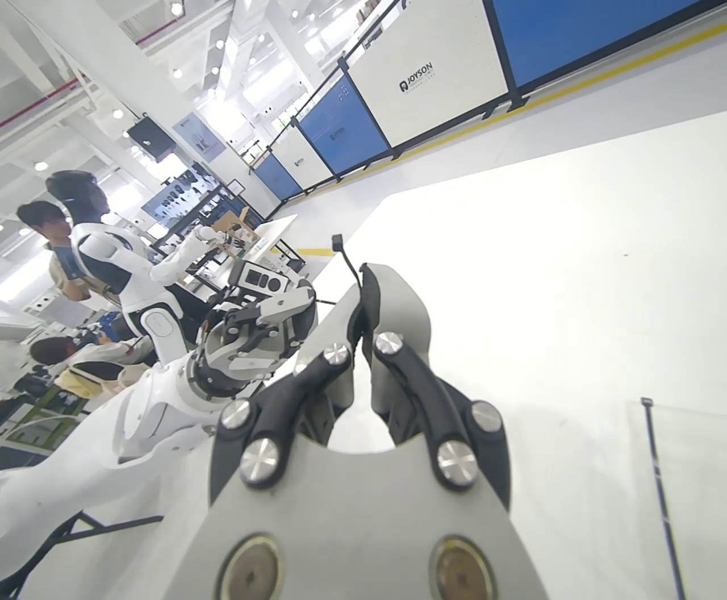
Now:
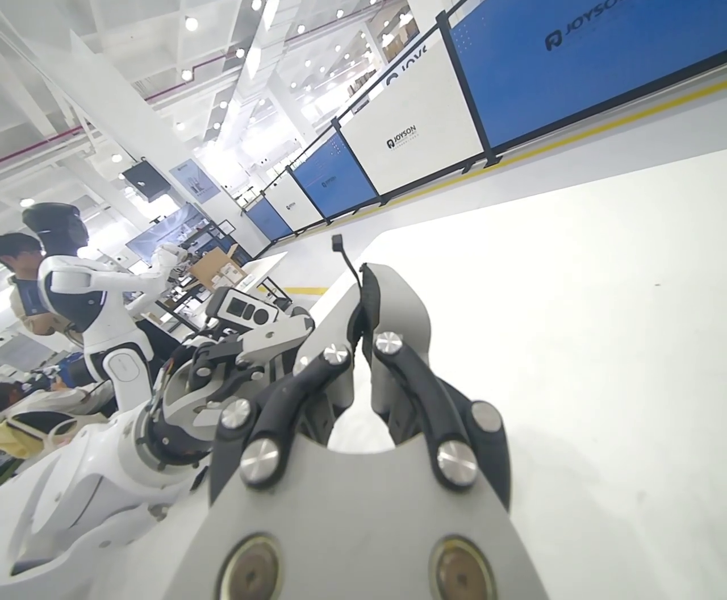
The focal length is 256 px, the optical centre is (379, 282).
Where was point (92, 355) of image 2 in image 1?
[130, 314]
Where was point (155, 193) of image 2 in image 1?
[162, 152]
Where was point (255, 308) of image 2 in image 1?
[269, 277]
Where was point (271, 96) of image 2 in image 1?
[271, 30]
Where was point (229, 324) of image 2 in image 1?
[248, 291]
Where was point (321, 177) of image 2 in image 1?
[329, 128]
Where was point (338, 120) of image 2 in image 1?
[346, 59]
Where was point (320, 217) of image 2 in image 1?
[330, 173]
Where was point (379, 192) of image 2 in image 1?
[391, 144]
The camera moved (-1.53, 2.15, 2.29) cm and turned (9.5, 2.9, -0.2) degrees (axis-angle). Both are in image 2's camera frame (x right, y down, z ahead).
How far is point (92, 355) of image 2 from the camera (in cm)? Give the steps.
Same point in image 1: (130, 314)
Lens distortion: small
Without the rotation = (130, 314) rotated by (-9.5, -2.9, 0.2) degrees = (93, 360)
Shift in y = 360 - 355 = 5 px, too small to triangulate
Estimated depth: about 104.2 cm
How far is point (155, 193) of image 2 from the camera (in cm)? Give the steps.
Same point in image 1: (162, 152)
Lens distortion: small
Without the rotation = (162, 152) rotated by (-9.5, -2.9, 0.2) degrees = (155, 197)
Shift in y = 197 - 193 = 4 px, too small to triangulate
Estimated depth: about 310.9 cm
